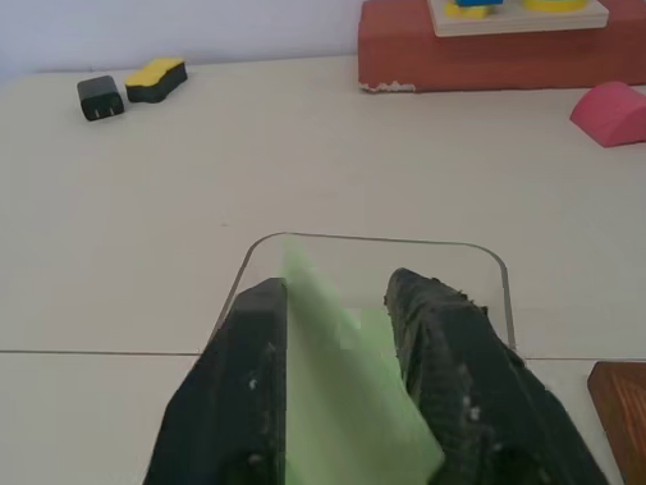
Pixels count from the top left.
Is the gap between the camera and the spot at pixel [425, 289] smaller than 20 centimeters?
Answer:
yep
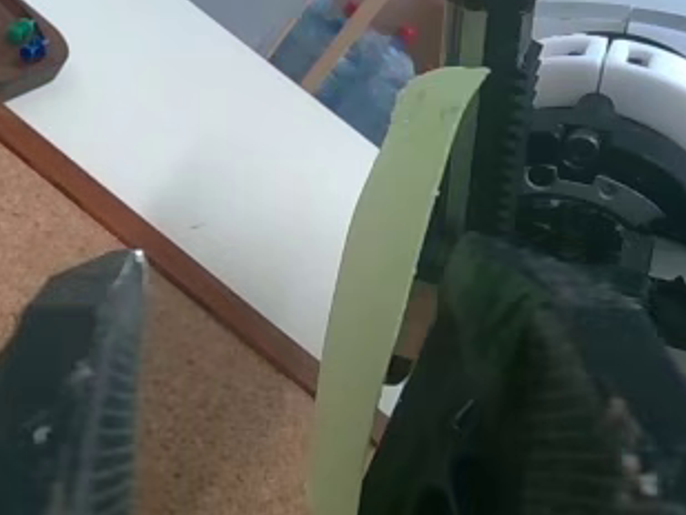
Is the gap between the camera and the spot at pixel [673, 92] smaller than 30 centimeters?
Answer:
yep
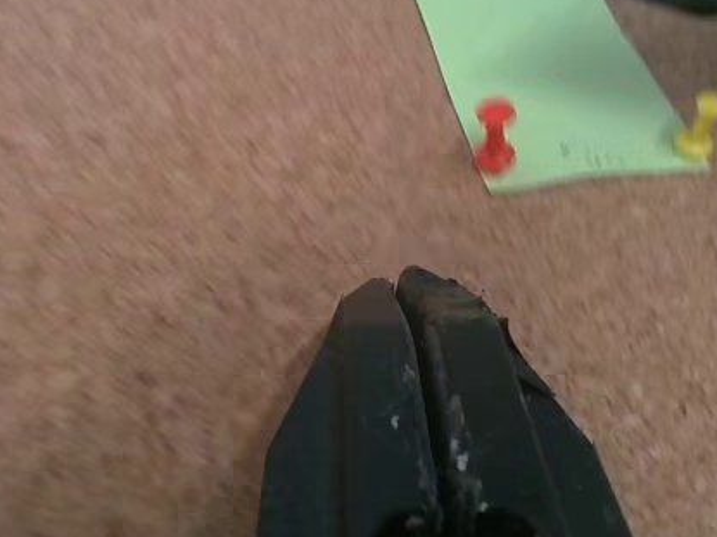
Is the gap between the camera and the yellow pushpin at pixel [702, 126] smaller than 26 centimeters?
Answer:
yep
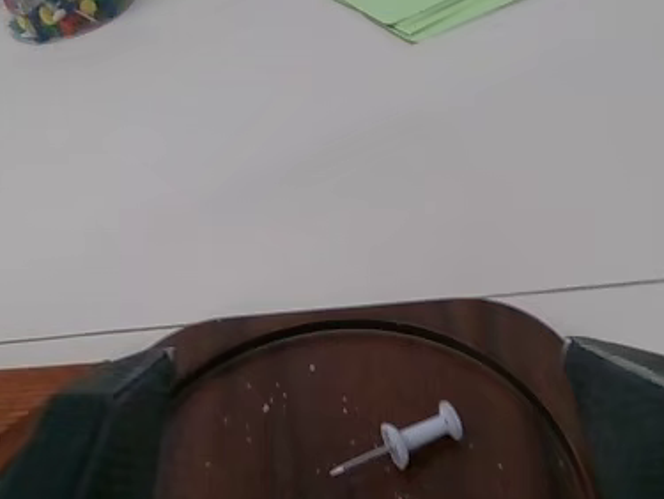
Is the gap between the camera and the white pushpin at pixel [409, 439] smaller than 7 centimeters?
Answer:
nope
